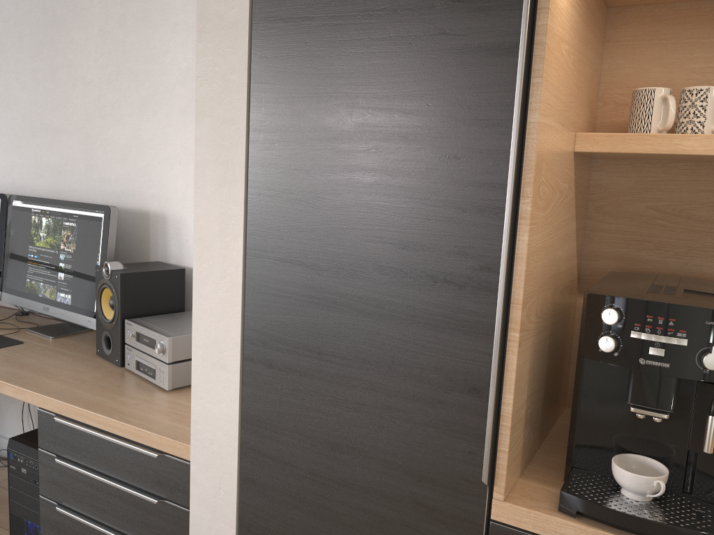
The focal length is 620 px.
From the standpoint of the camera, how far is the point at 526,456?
1289 millimetres

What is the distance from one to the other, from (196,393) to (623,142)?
113cm

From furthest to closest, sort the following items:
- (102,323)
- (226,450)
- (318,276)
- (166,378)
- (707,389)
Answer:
(102,323) > (166,378) > (226,450) > (318,276) > (707,389)

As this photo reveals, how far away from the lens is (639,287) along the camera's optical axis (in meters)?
1.24

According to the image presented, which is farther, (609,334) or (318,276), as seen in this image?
(318,276)

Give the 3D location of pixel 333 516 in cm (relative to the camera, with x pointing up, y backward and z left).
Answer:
(-54, -135, 5)

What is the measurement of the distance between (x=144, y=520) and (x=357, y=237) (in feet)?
3.34

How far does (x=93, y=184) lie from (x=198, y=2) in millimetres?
1360

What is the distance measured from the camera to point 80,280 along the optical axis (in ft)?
7.67

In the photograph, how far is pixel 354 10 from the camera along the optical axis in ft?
3.93

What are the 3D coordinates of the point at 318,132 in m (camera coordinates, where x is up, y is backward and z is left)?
(0.28, -1.27, 0.08)

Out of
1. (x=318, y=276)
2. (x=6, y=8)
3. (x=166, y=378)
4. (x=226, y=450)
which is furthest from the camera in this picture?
(x=6, y=8)

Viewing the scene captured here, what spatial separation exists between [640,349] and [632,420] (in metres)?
0.15

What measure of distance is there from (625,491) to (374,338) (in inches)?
21.2

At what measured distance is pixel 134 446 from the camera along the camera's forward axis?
1.63 m

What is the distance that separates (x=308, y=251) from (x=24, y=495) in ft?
4.60

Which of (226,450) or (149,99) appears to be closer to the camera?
(226,450)

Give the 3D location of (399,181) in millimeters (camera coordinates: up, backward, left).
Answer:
(166, -1189, -82)

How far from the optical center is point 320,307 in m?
1.31

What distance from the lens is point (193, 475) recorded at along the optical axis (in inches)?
60.7

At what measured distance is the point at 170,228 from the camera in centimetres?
232

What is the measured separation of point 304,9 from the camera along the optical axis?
1.25m

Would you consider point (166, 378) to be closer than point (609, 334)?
No
